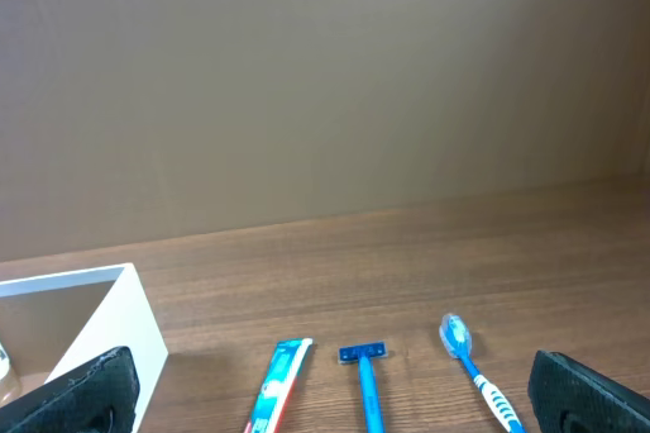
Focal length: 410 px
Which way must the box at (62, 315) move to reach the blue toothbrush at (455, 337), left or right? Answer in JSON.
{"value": "right"}
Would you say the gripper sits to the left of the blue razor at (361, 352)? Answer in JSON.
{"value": true}
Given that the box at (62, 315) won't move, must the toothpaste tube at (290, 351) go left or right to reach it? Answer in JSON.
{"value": "left"}
